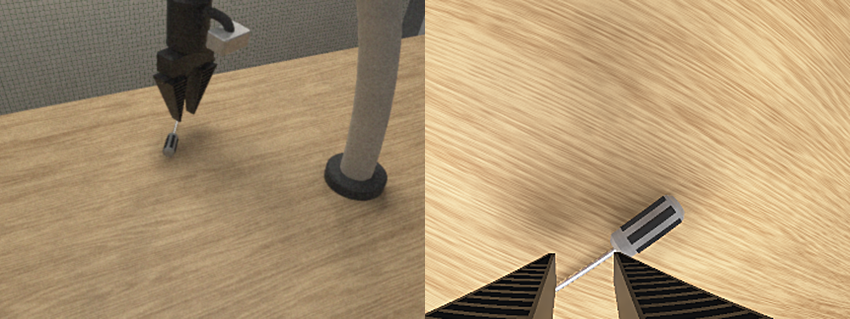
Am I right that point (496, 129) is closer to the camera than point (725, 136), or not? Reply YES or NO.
YES
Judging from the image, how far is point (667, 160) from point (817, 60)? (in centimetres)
14.7
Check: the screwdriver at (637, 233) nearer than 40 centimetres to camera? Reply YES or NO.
YES
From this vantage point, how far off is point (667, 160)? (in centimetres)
19.4
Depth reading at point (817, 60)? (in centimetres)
21.2
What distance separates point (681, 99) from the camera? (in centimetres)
19.1
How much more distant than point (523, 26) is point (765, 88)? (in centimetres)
4.0
